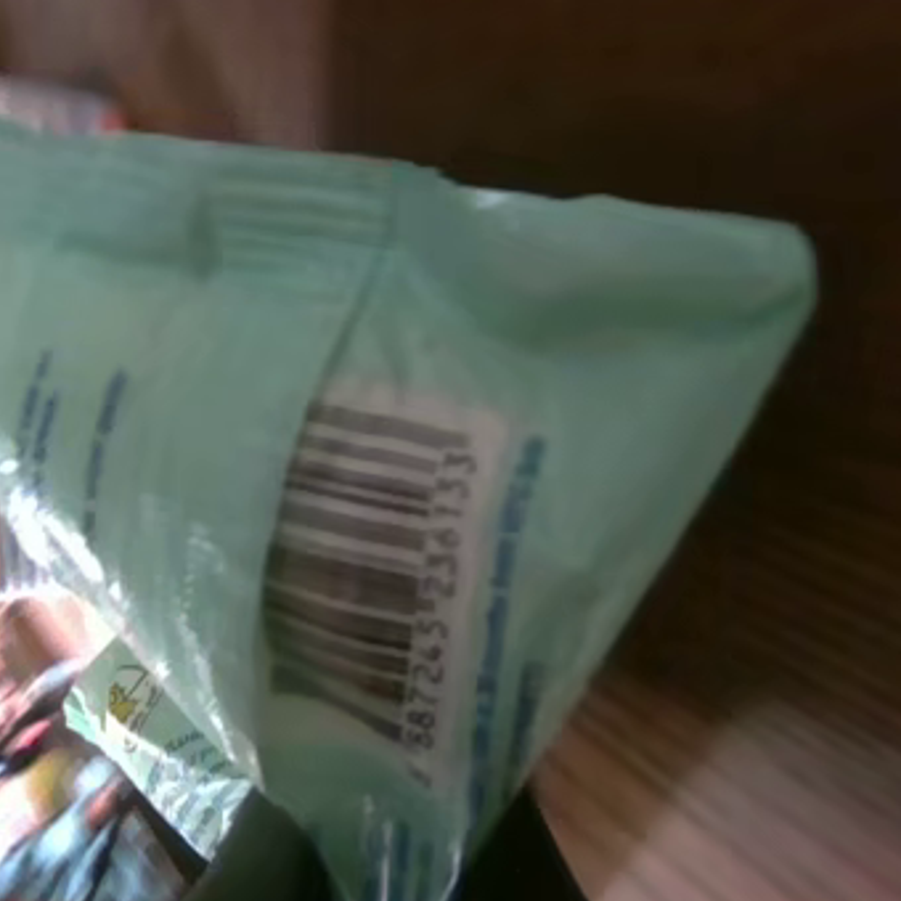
Q: How much up or down, in tool terms, separates the jaws' aim from the green-white packet located at (353, 393)? A rough figure will do. Reply in plain English.
A: You need 48 millimetres up.
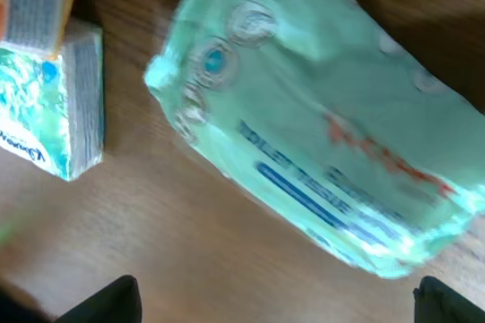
Q: How much up or down, in tool terms, separates the jaws' aim from the green packet located at (295, 94)? A rough figure will do. Reply in plain English.
A: You need 44 millimetres up.
